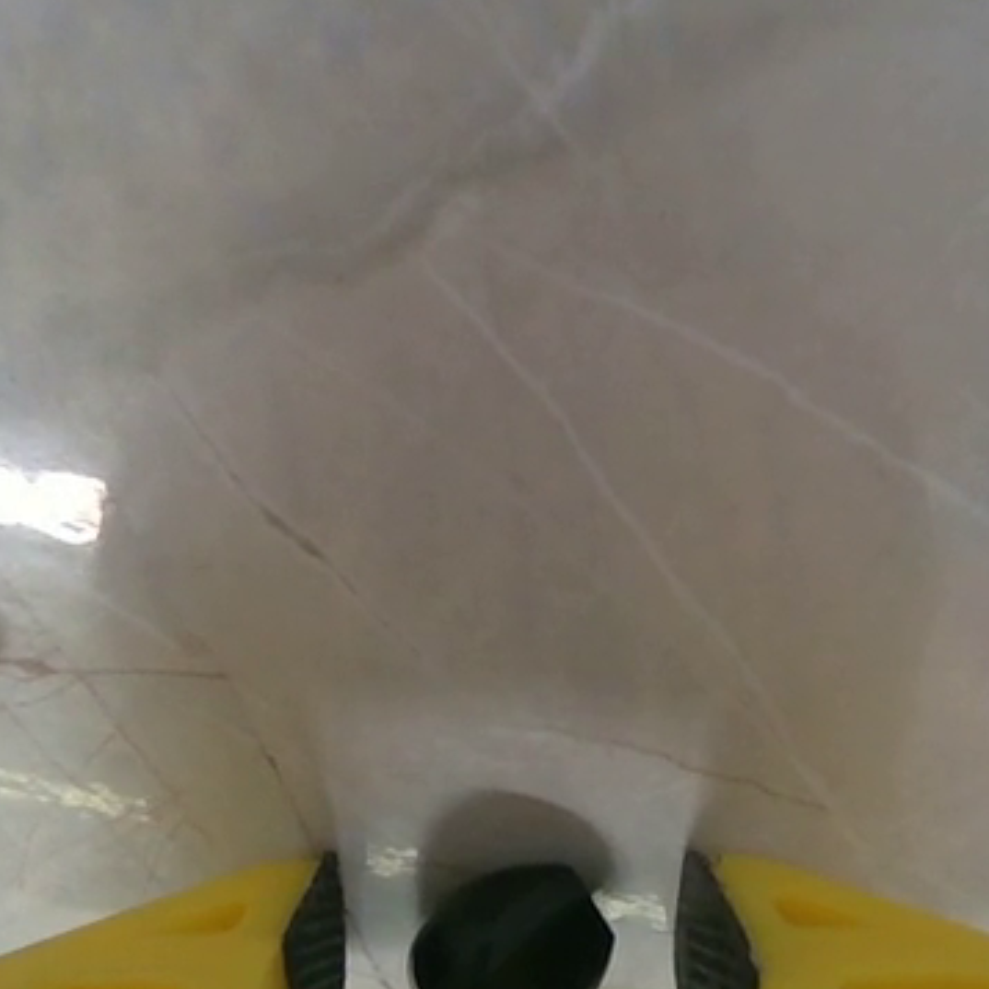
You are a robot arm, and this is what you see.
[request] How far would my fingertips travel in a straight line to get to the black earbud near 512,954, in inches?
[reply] approx 0.3 in
